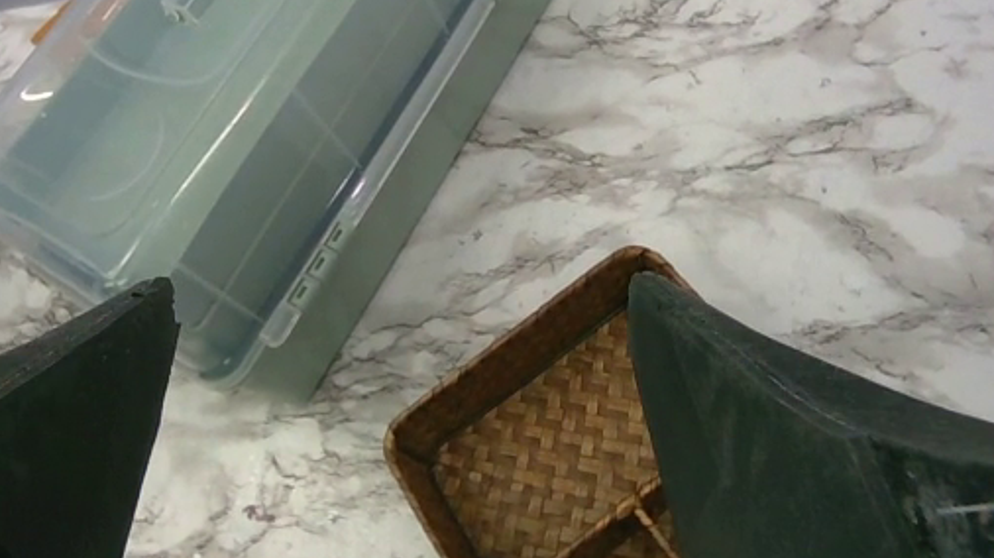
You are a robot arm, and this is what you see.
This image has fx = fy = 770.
### Am I, at my fingertips, closer than 8 in to the tray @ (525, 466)? (yes/no)
no

